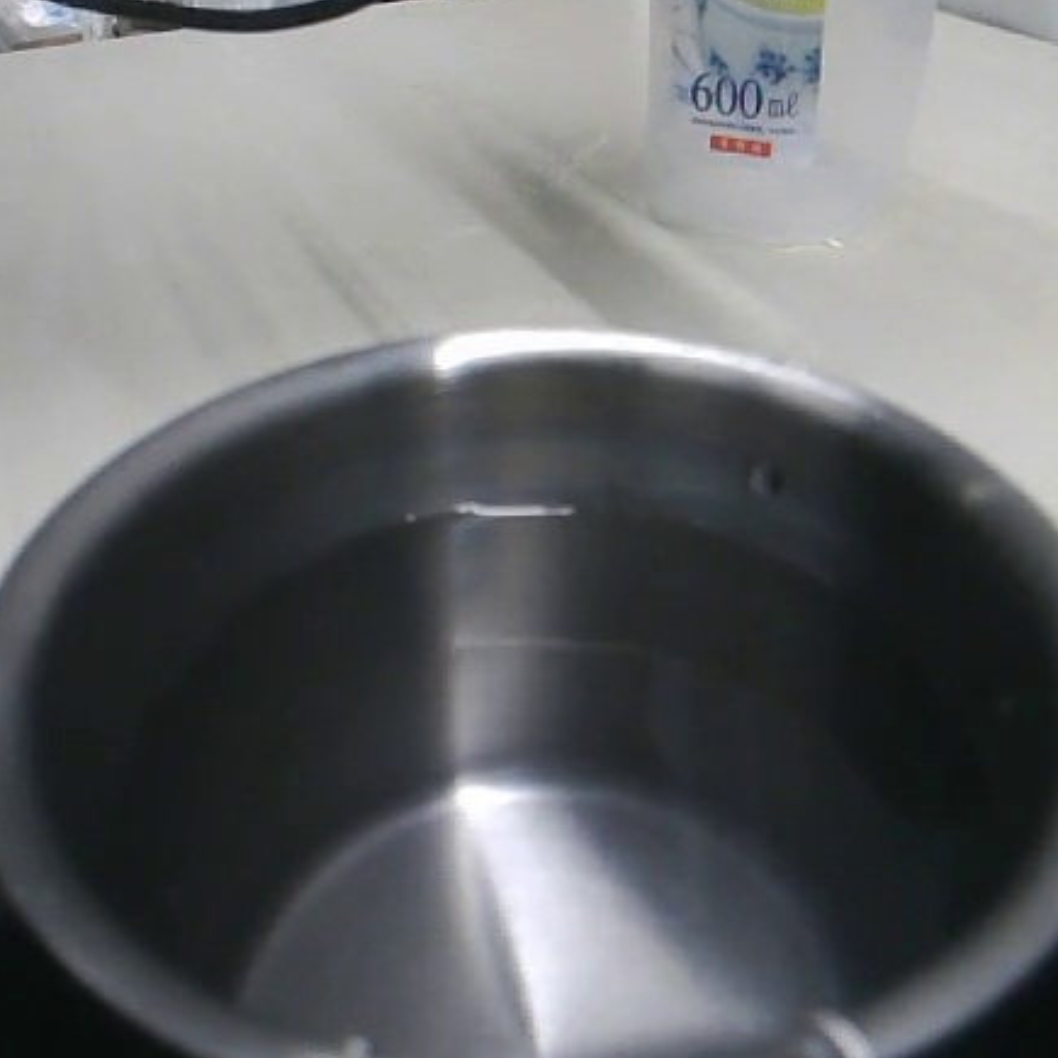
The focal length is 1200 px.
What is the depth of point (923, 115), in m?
0.424
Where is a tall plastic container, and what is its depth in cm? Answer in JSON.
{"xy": [789, 52], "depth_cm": 30.1}
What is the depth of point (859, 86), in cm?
31.0
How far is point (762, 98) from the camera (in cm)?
31.0
